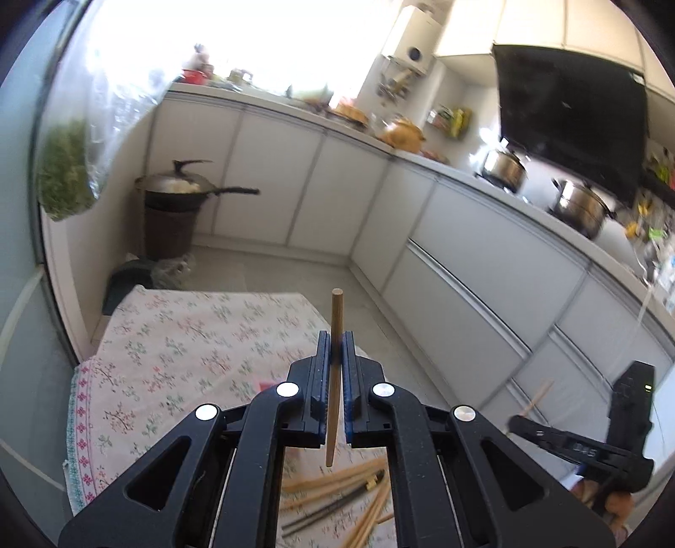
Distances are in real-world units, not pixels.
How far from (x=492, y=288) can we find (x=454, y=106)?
1459 mm

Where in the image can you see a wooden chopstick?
(336,312)

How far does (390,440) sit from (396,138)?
1400 millimetres

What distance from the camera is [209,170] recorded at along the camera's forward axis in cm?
99.9

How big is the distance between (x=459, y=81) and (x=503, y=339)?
1.762 meters

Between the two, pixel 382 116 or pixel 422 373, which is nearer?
pixel 422 373

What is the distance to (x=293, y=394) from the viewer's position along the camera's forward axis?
0.076m

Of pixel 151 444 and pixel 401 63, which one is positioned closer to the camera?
pixel 151 444

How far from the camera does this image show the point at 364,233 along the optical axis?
4.813 feet

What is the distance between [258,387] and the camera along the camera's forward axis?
0.417 metres

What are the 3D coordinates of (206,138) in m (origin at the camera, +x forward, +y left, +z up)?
(0.911, 0.570, 0.594)

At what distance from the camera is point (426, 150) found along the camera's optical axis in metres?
1.523

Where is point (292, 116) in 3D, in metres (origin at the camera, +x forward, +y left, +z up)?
(1.003, 0.202, 0.718)

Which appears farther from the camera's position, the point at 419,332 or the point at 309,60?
the point at 309,60

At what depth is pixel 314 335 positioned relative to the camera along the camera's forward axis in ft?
1.929

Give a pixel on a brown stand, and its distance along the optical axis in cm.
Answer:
(173,211), 79.0 cm

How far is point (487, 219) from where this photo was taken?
2.609ft

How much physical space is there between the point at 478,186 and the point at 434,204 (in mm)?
239

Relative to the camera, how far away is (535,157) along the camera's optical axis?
3.282ft
